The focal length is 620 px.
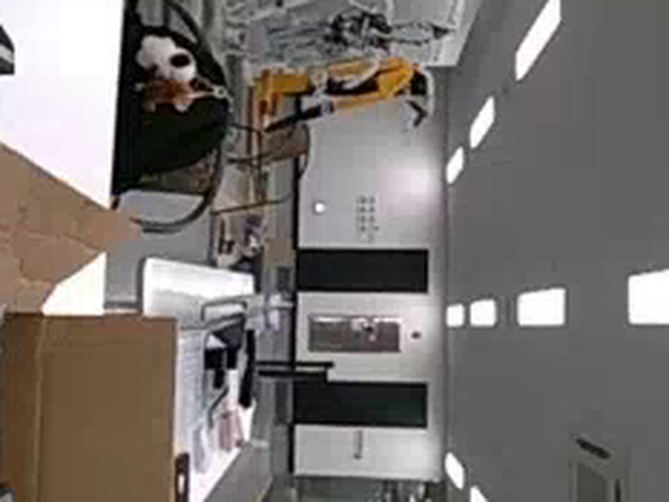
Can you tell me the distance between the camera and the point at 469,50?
26.927 ft

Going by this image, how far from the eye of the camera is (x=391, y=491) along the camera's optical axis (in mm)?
8990

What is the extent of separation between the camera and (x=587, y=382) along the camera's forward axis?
430.1 centimetres

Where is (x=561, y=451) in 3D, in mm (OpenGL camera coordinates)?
(1712, -1530, -4727)

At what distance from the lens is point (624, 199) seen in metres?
3.881

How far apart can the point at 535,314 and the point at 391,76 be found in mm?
2718

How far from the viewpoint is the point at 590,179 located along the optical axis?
14.551 ft

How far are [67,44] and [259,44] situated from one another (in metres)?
4.951

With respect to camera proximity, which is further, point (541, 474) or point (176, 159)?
point (541, 474)

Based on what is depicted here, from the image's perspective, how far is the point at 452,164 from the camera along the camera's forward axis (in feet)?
29.946

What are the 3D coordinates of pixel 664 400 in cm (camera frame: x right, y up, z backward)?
(170.8, -77.9, -326.8)

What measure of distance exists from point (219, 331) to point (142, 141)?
1.637ft

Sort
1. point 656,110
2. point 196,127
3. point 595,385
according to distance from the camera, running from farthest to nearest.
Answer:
point 595,385
point 656,110
point 196,127

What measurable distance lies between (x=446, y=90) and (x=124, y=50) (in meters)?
8.427

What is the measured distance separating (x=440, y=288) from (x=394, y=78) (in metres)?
3.685

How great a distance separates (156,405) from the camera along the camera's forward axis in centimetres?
33.1

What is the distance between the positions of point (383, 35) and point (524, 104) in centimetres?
250.6

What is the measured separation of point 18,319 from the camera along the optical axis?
31.7 cm

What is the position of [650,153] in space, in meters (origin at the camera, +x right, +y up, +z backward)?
(1.747, 0.539, -3.559)

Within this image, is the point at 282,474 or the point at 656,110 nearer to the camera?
the point at 656,110

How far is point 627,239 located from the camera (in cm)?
379.5

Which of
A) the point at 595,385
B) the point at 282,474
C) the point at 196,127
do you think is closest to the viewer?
the point at 196,127

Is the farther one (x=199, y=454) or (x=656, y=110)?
(x=656, y=110)
